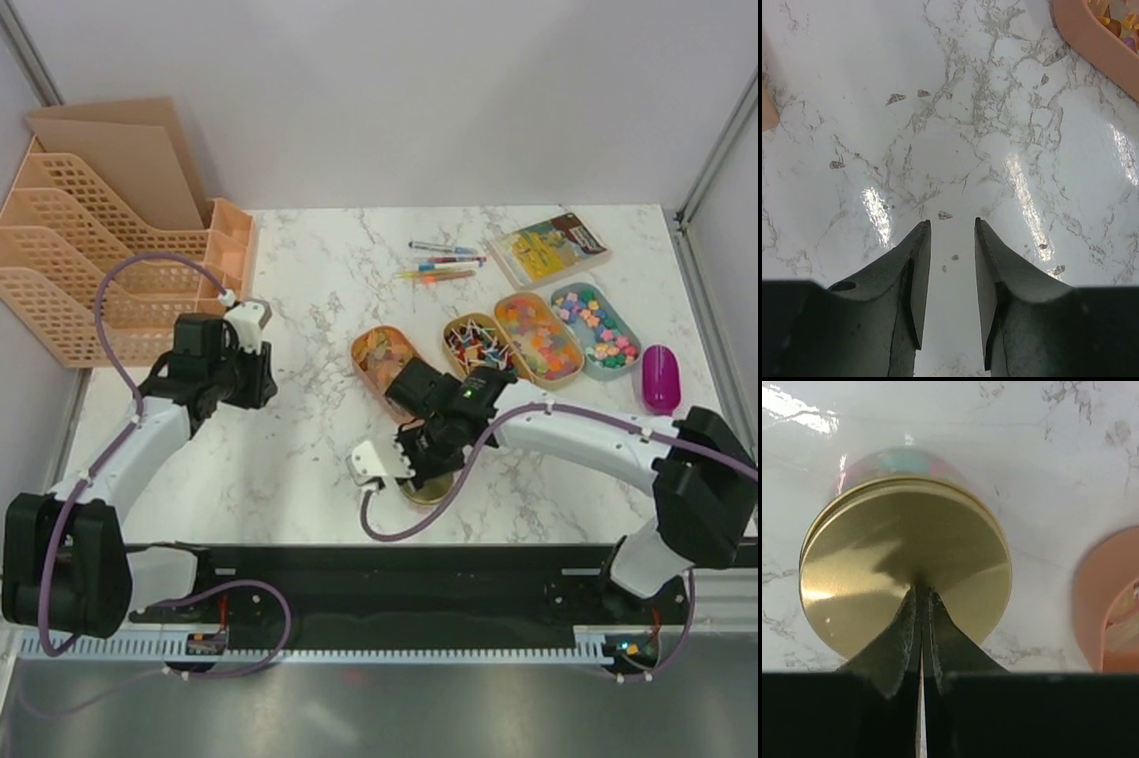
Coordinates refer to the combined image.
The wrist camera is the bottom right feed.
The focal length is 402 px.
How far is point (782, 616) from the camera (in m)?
0.233
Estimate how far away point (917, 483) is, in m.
0.137
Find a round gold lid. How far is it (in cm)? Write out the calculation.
Location: (905, 567)
Endpoints: (800, 575), (1008, 550)
Size in pixels = sqrt((1008 - 800)^2 + (575 - 550)^2) = 209 px
Real size: about 7.7 cm
Distance = focal length * real size / size in pixels = 402 * 7.7 / 209 = 14.8 cm
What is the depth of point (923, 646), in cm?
9.4
